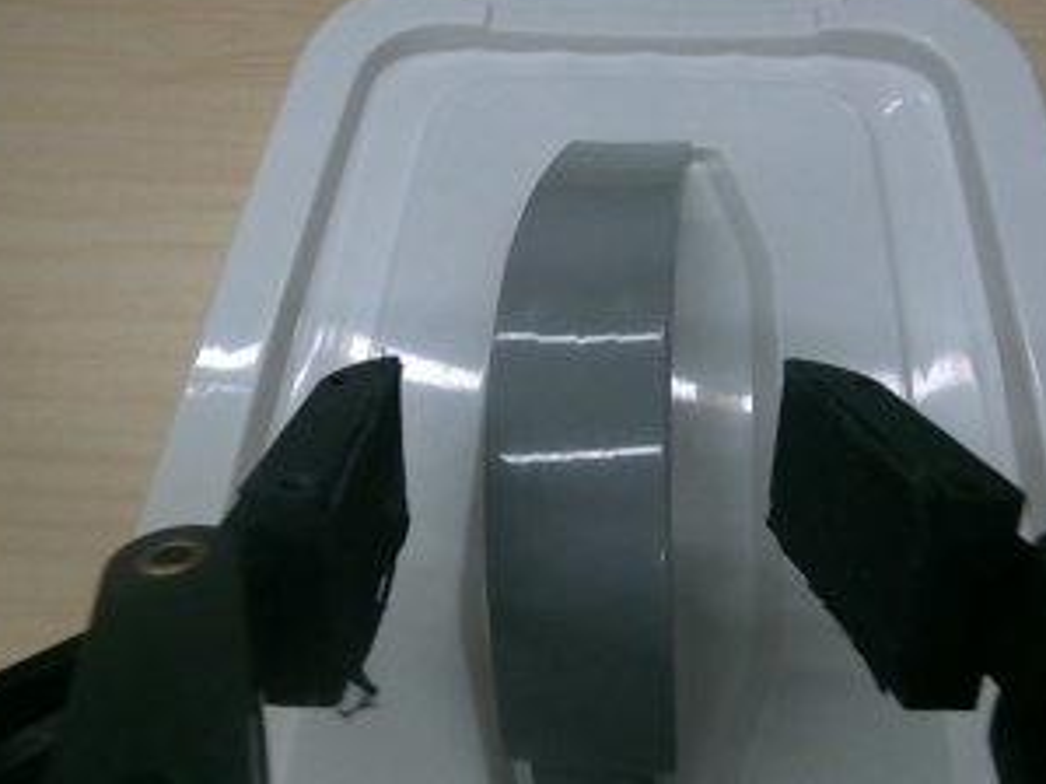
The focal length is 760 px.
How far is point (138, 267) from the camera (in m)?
0.176
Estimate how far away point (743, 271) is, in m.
0.161
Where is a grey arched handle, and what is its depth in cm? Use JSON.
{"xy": [589, 418], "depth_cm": 10.3}
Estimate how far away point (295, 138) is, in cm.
17.7
